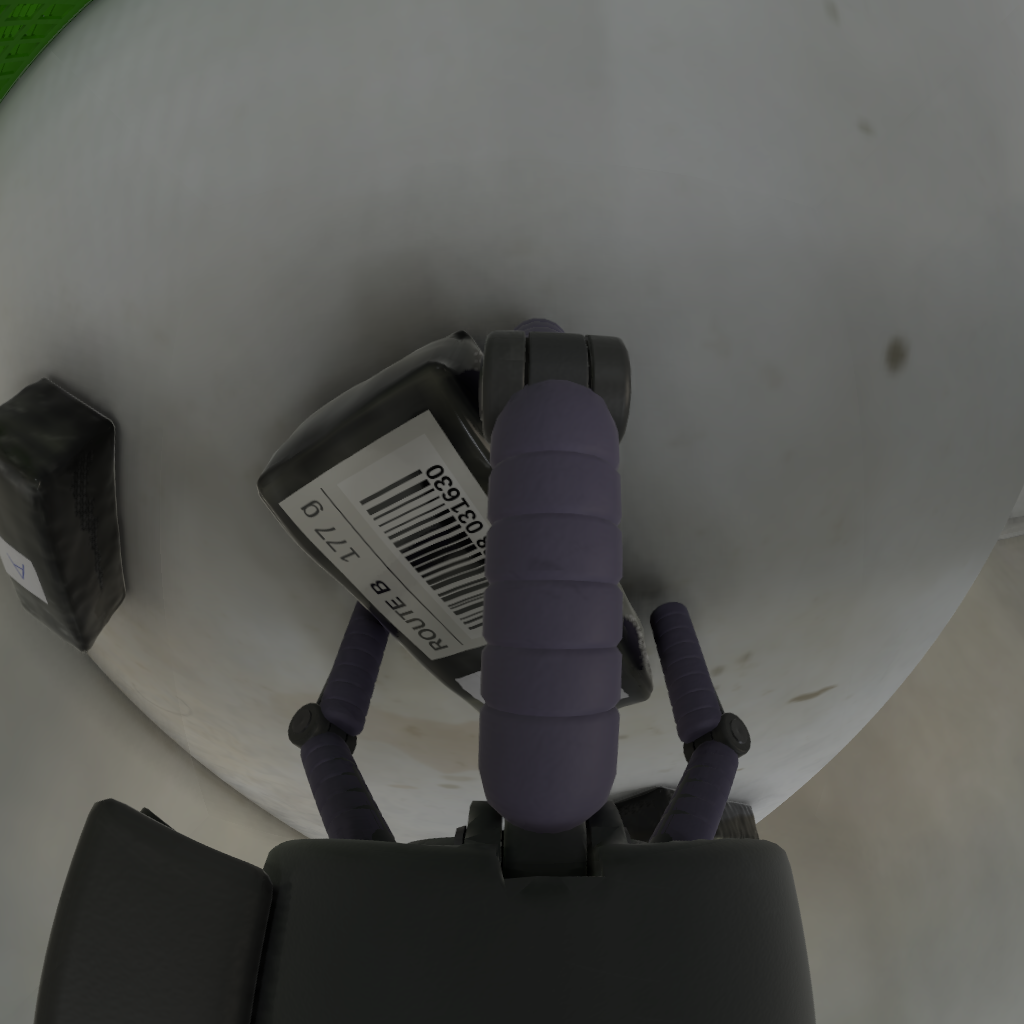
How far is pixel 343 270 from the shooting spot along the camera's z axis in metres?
0.094

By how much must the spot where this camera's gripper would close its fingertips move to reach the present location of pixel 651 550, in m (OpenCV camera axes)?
(0.042, 0.003, 0.013)

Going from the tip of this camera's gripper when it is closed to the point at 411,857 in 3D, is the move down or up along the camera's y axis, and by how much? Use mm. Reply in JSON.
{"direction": "down", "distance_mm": 22}

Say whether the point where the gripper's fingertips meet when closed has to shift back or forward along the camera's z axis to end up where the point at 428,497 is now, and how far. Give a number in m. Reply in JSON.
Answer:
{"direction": "back", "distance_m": 0.042}

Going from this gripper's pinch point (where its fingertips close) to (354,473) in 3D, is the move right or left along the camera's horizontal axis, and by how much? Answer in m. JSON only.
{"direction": "left", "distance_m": 0.036}

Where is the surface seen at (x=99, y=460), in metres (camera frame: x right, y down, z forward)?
(-0.146, -0.018, 0.111)

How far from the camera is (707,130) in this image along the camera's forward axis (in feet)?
0.232

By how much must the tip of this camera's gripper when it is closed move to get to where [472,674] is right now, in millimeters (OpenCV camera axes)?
(-16, 37, -8)

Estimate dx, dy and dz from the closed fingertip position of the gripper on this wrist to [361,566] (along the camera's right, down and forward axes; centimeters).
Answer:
(-3.9, 0.3, -3.1)

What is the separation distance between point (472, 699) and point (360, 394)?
97 mm

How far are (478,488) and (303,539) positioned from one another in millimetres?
44

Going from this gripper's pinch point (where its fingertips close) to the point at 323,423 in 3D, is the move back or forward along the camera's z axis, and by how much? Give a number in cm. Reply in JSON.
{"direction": "back", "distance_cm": 4.2}

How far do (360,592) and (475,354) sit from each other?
0.063 metres

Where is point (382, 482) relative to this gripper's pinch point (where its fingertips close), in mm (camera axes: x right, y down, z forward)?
(-30, -15, -44)

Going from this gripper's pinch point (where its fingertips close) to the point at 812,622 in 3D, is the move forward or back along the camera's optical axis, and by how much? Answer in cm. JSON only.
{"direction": "forward", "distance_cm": 3.7}

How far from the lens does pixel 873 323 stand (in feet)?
0.306

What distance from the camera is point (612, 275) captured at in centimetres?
9.5

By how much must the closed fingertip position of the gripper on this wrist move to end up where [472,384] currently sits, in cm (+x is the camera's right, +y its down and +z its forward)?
(-1.2, -3.3, -4.8)

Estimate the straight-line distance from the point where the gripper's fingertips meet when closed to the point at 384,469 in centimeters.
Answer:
5.7

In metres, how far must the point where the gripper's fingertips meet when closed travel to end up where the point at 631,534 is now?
0.035
